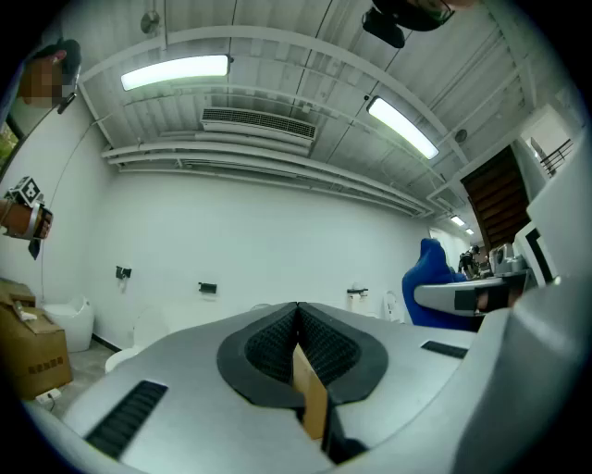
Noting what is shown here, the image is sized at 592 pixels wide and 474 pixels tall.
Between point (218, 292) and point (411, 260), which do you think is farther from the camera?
point (411, 260)

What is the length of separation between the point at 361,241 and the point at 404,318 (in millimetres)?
1636

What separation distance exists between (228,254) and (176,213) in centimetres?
98.1

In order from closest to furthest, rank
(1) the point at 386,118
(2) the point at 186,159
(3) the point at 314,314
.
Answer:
(3) the point at 314,314 → (1) the point at 386,118 → (2) the point at 186,159

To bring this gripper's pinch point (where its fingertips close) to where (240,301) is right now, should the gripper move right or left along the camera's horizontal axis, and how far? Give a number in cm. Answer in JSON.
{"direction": "left", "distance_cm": 61.7}

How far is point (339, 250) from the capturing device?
2002 millimetres

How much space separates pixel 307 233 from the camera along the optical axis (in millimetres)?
1970

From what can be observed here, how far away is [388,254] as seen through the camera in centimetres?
225.6

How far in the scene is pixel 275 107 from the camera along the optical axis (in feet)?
4.497

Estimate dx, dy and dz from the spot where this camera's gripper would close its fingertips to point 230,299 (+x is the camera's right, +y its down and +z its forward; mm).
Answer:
(-730, 663, 1298)

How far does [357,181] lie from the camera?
2.126 metres

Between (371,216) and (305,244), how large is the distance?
1.527m

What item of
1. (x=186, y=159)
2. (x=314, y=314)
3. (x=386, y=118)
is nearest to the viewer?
(x=314, y=314)

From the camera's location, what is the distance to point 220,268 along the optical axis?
4.921 feet

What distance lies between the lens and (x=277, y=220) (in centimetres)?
192.1

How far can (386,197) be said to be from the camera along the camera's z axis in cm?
230.3

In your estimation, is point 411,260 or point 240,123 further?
point 411,260

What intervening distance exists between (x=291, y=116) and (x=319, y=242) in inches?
69.25

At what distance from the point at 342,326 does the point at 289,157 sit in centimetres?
192.0

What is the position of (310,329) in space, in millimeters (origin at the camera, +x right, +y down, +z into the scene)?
(11, 68, 90)

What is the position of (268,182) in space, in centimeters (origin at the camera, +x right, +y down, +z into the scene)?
(-39.8, -80.0, 200.9)

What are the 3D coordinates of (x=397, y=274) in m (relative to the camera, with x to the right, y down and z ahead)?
(1.845, 0.700, 2.148)

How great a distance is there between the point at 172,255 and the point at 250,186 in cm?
144.2

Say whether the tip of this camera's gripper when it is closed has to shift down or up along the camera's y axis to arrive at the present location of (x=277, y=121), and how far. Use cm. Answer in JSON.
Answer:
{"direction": "up", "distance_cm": 139.6}

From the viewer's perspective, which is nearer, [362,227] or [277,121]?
[277,121]

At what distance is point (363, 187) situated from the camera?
6.961 feet

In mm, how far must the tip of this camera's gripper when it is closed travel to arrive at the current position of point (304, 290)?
1677
